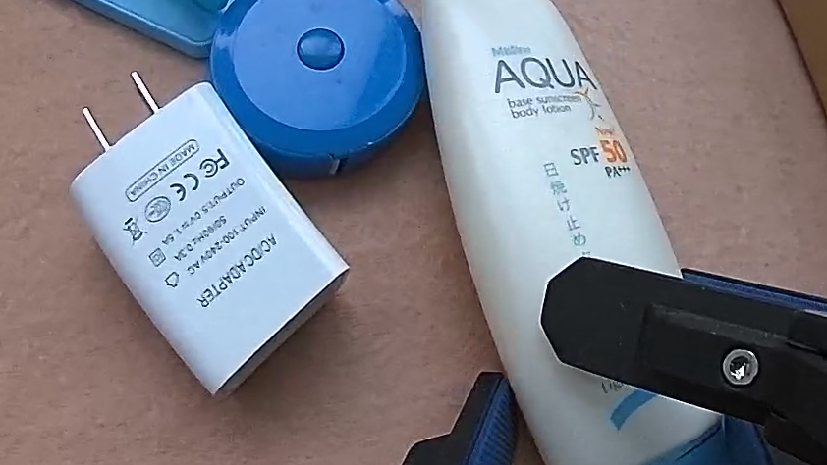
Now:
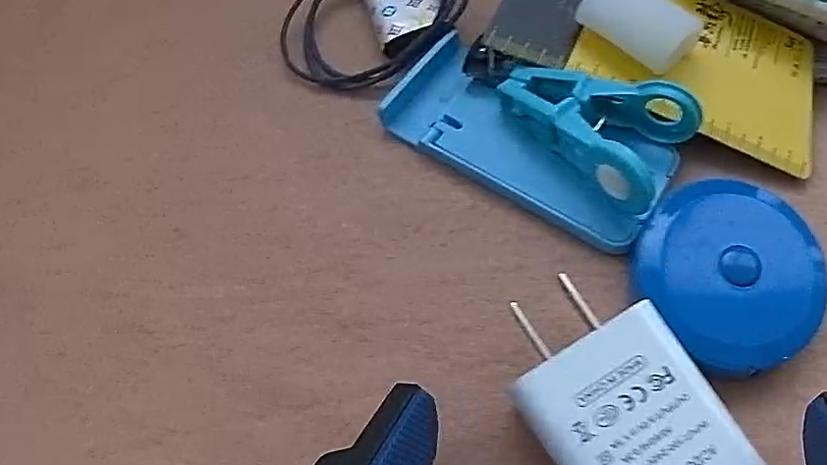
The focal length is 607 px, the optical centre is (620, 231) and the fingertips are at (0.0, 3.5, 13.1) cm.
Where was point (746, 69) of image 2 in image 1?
out of view
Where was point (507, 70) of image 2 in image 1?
out of view
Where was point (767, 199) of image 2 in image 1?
out of view
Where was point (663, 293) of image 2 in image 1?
[234, 81]
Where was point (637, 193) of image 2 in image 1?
out of view
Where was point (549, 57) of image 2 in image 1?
out of view
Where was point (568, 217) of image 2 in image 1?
[155, 23]
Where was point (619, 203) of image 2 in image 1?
out of view
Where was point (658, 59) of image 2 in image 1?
out of view
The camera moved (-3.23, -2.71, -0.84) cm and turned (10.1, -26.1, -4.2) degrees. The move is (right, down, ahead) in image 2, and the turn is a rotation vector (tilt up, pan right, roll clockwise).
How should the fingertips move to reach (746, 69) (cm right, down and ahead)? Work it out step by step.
Match in image 1: out of view, so can't triangulate
Estimated depth ≈ 17.3 cm
Right of the camera ≈ 3.8 cm
Down from the camera ≈ -4.8 cm
Offset = (right, down, depth) - fingertips = (3.8, -4.8, 17.3) - (0.0, 3.5, 13.1) = (3.8, -8.3, 4.2) cm
Is that point where the fingertips would close? no
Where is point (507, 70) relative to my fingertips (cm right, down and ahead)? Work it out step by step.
Match in image 1: out of view, so can't triangulate
Estimated depth ≈ 16.1 cm
Right of the camera ≈ -3.1 cm
Down from the camera ≈ -4.4 cm
Offset = (right, down, depth) - fingertips = (-3.1, -4.4, 16.1) - (0.0, 3.5, 13.1) = (-3.1, -7.9, 3.0) cm
Is that point where the fingertips would close? no
